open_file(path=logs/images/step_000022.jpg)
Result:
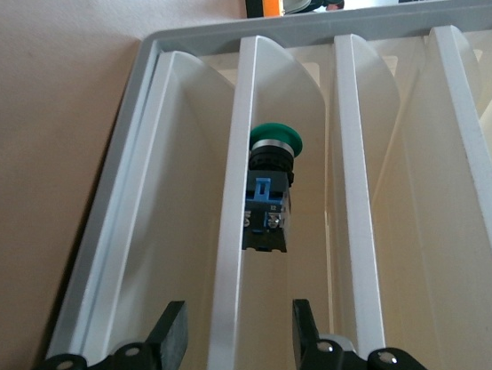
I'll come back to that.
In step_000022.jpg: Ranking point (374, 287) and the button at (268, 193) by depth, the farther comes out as the button at (268, 193).
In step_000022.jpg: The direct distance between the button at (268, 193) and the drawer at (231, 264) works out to 47 mm.
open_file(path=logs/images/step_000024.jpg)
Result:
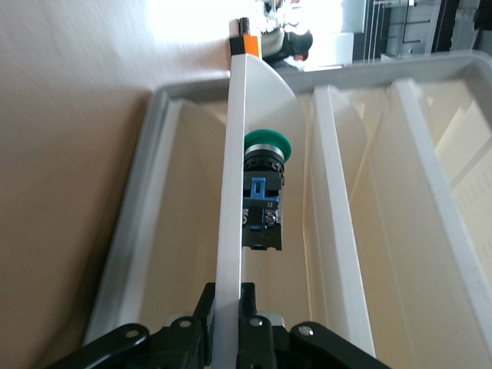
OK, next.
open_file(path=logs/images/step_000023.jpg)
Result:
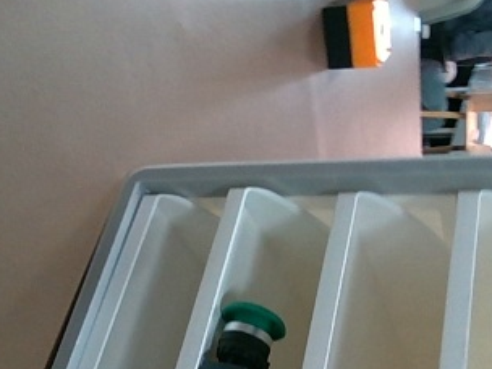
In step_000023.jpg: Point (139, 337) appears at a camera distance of 368 mm.
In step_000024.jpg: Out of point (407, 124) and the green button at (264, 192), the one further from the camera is point (407, 124).
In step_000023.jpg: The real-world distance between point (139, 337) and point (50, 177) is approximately 106 mm.
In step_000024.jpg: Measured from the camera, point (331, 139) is 227 mm away.
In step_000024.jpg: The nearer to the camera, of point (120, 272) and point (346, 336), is point (346, 336).
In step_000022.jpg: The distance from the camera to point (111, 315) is 181 mm.
